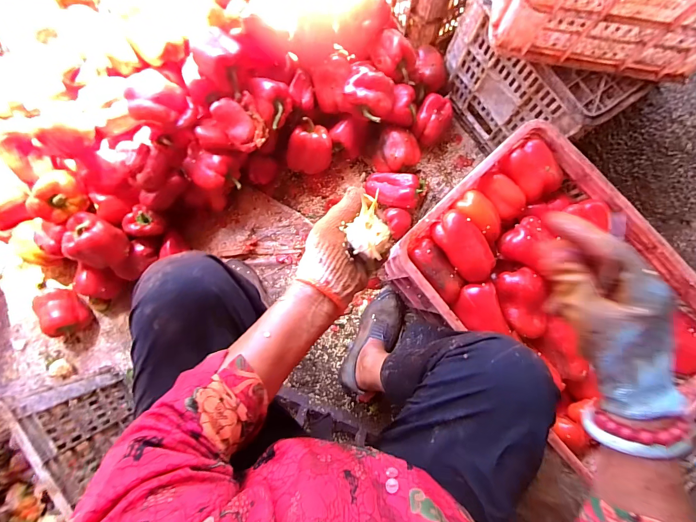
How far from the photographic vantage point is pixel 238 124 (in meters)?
0.677

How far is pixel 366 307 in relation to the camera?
80.0 centimetres

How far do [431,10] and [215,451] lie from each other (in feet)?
2.963

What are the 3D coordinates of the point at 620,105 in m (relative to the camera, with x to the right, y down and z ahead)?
(0.472, -0.269, 0.585)

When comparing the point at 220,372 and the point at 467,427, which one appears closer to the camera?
the point at 220,372

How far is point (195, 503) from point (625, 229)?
702 millimetres

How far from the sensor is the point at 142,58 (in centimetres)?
65.1

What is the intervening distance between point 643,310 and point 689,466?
0.876m

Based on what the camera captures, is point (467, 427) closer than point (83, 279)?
Yes

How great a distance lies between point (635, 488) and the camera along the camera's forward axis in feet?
0.945

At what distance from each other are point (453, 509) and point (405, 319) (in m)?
0.507

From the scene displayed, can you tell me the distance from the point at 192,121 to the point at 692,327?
98.6 cm

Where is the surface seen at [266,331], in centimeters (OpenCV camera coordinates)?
(-8.2, 7.1, 33.7)

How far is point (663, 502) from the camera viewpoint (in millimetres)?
278

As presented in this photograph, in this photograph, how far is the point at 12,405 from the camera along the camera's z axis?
1.794 feet

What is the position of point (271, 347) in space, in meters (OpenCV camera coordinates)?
(-0.076, 0.086, 0.335)

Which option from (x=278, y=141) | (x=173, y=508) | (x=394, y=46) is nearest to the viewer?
(x=173, y=508)

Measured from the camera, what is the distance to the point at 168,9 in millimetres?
762

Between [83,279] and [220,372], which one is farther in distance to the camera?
[83,279]

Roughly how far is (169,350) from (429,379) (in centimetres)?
31.4

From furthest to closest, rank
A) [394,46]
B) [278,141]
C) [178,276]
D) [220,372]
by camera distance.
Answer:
[278,141]
[394,46]
[178,276]
[220,372]

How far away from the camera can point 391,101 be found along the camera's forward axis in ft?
2.475

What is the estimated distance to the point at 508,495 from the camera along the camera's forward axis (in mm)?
365
